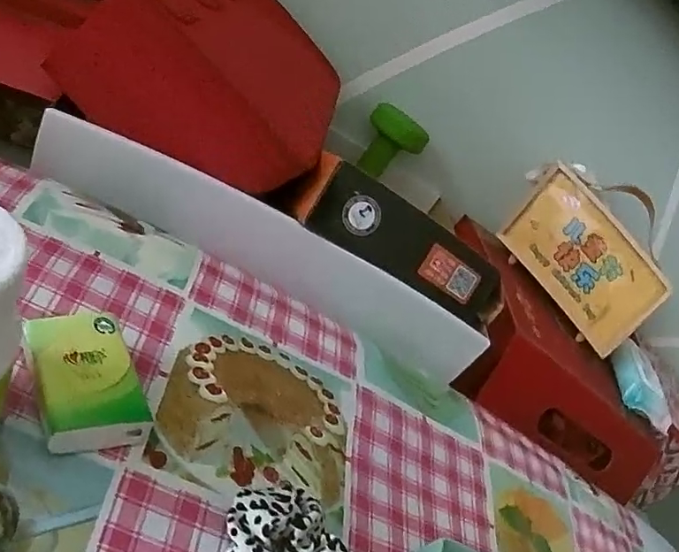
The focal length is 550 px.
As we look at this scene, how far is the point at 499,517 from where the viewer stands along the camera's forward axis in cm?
35.6

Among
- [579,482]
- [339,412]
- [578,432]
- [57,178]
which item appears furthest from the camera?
[578,432]

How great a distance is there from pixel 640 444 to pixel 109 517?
2.120 ft

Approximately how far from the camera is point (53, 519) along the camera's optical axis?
0.182 m

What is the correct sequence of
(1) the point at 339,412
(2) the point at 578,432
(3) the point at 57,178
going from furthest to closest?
(2) the point at 578,432 > (3) the point at 57,178 > (1) the point at 339,412

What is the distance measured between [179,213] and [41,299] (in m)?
0.157

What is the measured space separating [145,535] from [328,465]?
121 mm

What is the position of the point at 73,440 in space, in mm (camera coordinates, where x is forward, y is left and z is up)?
(202, 112, -68)

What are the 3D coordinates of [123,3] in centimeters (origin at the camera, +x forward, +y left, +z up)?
(34.0, 13.7, 20.8)

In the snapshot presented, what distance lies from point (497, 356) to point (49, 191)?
0.422 metres

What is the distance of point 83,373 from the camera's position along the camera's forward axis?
0.217 m

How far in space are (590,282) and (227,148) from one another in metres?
0.460

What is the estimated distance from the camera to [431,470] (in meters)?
0.348

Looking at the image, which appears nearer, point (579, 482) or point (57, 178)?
point (57, 178)

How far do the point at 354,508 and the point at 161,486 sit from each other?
0.373ft

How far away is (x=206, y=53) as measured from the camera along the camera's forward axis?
0.373 metres

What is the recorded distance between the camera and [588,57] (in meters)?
0.628

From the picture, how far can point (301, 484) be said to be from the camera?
27.3cm

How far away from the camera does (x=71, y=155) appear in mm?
377

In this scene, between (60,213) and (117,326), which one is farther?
(60,213)

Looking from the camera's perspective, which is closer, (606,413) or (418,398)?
(418,398)

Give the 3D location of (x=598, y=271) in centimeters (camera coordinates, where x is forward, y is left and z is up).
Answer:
(61.6, -31.8, 2.4)

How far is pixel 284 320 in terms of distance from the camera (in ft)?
1.189
